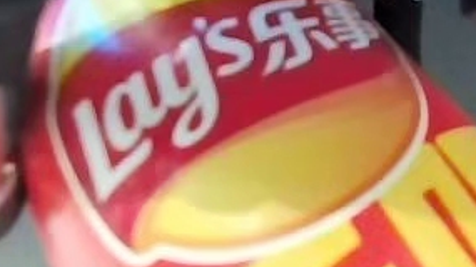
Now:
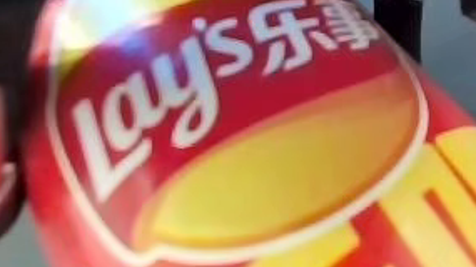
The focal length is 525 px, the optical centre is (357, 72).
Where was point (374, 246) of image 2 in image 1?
moved
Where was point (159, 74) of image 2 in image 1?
moved
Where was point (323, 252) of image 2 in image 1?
moved
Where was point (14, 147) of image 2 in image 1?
on the gripper
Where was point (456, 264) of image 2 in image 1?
moved
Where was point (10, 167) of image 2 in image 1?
on the gripper
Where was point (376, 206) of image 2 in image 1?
moved
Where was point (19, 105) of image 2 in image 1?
on the gripper
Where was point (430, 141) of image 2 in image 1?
on the gripper
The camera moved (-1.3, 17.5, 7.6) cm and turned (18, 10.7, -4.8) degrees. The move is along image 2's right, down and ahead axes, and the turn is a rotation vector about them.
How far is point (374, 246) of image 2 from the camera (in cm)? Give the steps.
In image 1: it moved, so can't triangulate
Depth ≈ 6.2 cm
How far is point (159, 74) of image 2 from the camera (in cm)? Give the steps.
In image 1: it moved, so can't triangulate
Depth ≈ 7.8 cm
